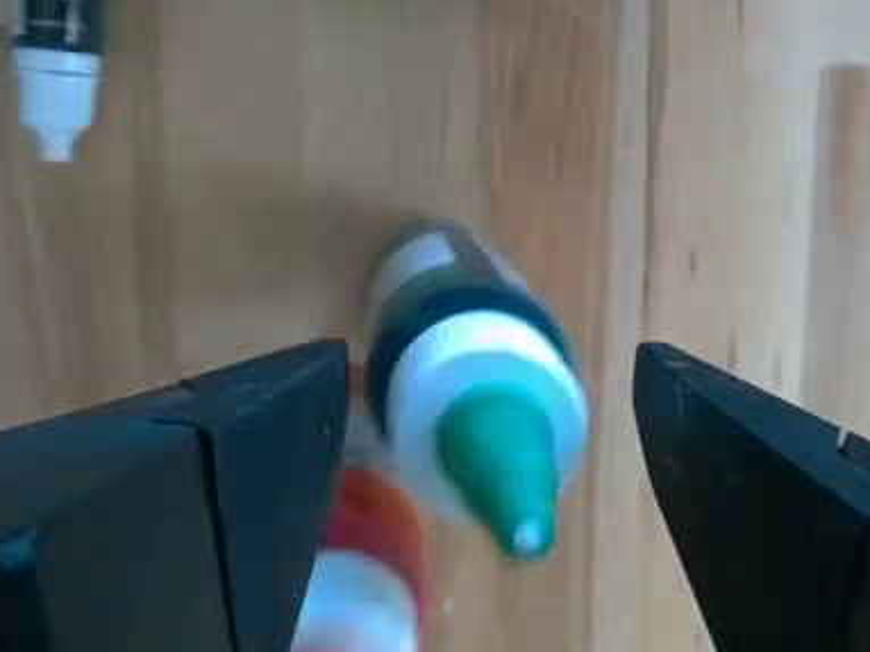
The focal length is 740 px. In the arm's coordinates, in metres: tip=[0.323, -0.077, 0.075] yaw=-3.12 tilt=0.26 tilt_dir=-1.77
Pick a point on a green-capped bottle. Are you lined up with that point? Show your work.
Green-capped bottle: at (473, 410)
Spot straight below the gripper: (502, 369)
Error right in the image ≈ -0.006 m
Error up in the image ≈ -0.001 m
Image right, in the arm's axes = (cos(yaw), sin(yaw)) = (cos(-3.12), sin(-3.12)) = (-1.000, -0.022)
Image up, in the arm's axes = (-sin(yaw), cos(yaw)) = (0.022, -1.000)
Move = error right * image right + error up * image up = -0.006 * (-1.000, -0.022) + (-0.001) * (0.022, -1.000) = (0.006, 0.001) m
Goal = tip + move = (0.323, -0.077) + (0.006, 0.001) = (0.329, -0.076) m
Length of the move = sqrt(0.006^2 + 0.001^2) = 0.006 m
Lined up (within 0.02 m)? 0.006 < 0.02, so yes
